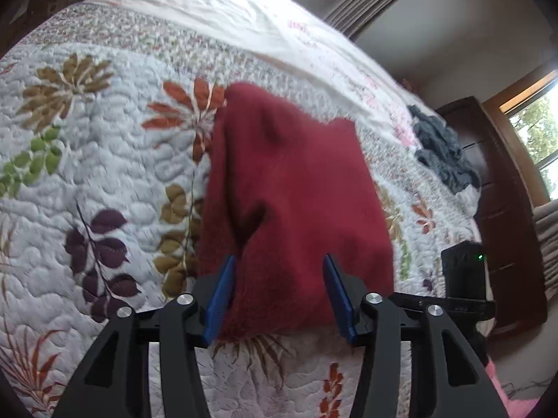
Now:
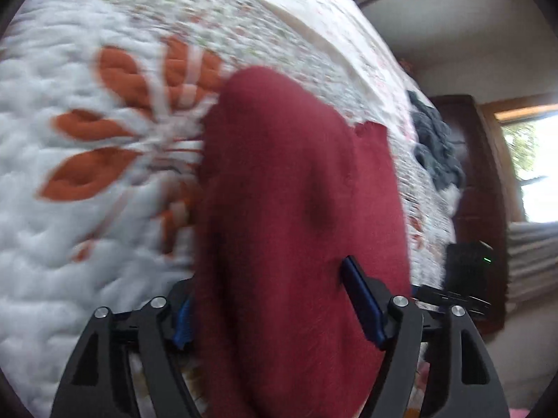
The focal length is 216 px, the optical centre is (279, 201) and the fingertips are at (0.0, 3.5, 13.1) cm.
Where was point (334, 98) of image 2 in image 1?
[311, 108]
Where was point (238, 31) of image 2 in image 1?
[235, 74]
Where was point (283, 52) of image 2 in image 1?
[268, 82]
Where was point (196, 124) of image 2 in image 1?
[211, 115]
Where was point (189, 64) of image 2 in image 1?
[207, 91]
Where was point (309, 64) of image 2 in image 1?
[290, 88]
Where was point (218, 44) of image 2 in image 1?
[222, 81]
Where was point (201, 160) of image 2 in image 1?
[214, 129]
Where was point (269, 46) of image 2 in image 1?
[257, 80]
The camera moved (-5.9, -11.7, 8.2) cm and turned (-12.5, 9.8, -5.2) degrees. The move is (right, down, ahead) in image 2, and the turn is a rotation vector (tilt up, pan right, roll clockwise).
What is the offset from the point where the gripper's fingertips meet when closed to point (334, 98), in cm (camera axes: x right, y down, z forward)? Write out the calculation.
Match in image 1: (311, 108)
Lens distortion: large, but it mostly cancels out here
With the camera's turn undone = (311, 108) rotated by (12.5, -9.8, 5.2) degrees = (287, 49)
Shift in y = 49 - 98 = -49 px
Pixels from centre = 49 - 201 = -152 px
Depth = (focal length × move down - pixels from centre × move ahead) / shift = (216 × (-11.7) - (-152) × 8.2) / (-49) = (-2527.2 - (-1246.4)) / (-49) = -1280.8 / (-49) = 26.1 cm
Right of the camera ≈ 7.4 cm
Down from the camera ≈ -13.9 cm
Offset = (right, down, depth) - fingertips = (7.4, -13.9, 26.1) - (0.0, 3.5, 13.1) = (7.4, -17.4, 13.0) cm
Between the fingers? no
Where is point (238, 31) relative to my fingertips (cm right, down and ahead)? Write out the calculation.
Match in image 1: (235, 74)
Lens distortion: too large to triangulate
Estimated depth ≈ 16.2 cm
Right of the camera ≈ -4.1 cm
Down from the camera ≈ -16.9 cm
Offset = (right, down, depth) - fingertips = (-4.1, -16.9, 16.2) - (0.0, 3.5, 13.1) = (-4.1, -20.4, 3.1) cm
Between the fingers? no
